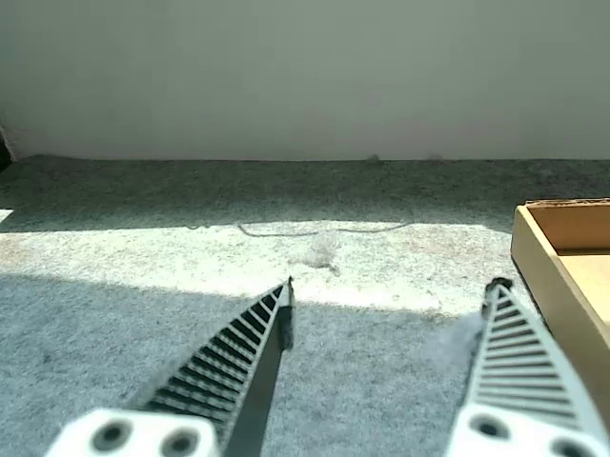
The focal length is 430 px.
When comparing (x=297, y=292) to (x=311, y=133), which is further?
(x=311, y=133)

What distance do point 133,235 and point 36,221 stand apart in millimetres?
115

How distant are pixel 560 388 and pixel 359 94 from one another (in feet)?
1.249

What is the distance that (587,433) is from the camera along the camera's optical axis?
2.81 inches

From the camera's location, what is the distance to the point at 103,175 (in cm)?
48.9

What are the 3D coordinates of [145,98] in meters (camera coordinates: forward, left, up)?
(0.471, 0.174, 0.141)

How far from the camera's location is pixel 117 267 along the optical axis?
1.150 feet

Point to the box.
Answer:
(562, 248)

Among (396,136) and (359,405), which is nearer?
(359,405)

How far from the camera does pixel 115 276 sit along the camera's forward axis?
13.40 inches

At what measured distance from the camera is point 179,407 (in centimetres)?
8.5

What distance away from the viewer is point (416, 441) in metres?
0.212

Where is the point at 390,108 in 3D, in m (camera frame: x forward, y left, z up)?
(0.428, -0.085, 0.119)

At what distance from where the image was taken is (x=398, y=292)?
0.296 m

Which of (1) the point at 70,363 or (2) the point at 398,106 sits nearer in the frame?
(1) the point at 70,363

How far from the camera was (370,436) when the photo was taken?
21.6 cm

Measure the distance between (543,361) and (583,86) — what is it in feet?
1.274

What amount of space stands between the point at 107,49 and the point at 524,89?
1.352 feet
